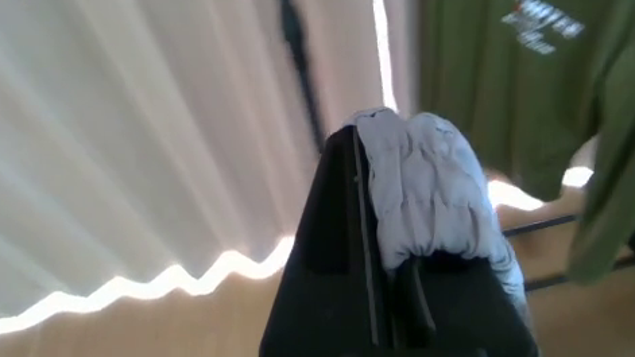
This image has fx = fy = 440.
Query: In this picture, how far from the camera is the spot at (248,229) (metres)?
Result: About 1.197 m from the camera.
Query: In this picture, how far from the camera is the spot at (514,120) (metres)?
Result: About 0.738 m from the camera.
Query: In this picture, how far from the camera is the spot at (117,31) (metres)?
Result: About 0.746 m from the camera.
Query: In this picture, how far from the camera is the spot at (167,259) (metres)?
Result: About 1.279 m from the camera.
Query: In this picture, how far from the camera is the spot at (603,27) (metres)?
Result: About 0.511 m from the camera.
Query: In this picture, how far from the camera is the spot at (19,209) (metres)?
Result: About 1.032 m from the camera.
